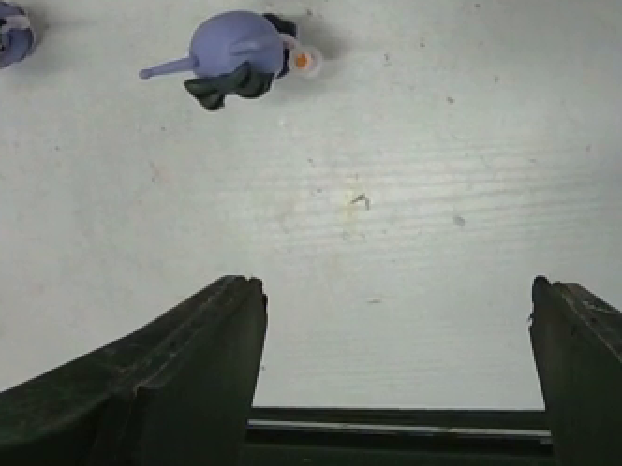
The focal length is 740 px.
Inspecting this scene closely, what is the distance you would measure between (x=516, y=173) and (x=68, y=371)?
24.5cm

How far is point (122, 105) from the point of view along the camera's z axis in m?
0.36

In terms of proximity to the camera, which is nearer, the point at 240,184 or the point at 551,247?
the point at 551,247

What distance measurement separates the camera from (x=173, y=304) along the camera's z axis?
387 mm

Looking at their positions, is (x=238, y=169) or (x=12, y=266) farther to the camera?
(x=12, y=266)

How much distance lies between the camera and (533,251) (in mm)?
316

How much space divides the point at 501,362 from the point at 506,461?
5.2cm

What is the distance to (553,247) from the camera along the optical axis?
0.31 meters

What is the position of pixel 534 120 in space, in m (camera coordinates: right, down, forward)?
(0.093, -0.047, 0.297)

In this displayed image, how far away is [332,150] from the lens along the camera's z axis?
1.087ft

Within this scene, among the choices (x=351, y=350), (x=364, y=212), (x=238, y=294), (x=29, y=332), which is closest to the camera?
(x=238, y=294)

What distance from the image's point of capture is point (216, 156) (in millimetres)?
351

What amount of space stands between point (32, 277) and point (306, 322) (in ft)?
0.50

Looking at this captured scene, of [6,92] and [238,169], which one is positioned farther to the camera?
[6,92]

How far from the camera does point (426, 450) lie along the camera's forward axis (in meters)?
0.37

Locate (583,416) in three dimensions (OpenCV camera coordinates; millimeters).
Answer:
(39, 26, 104)

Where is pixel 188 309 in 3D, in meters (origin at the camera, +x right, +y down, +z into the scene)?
(-0.019, 0.012, 0.119)

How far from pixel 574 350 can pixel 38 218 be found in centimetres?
34.0

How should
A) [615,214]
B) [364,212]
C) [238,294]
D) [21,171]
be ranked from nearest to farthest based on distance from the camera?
1. [238,294]
2. [615,214]
3. [364,212]
4. [21,171]

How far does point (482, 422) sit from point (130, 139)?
21.6cm

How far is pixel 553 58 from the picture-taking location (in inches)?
11.27

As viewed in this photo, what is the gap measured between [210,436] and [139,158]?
0.890 ft

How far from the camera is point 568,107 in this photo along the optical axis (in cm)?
29.1
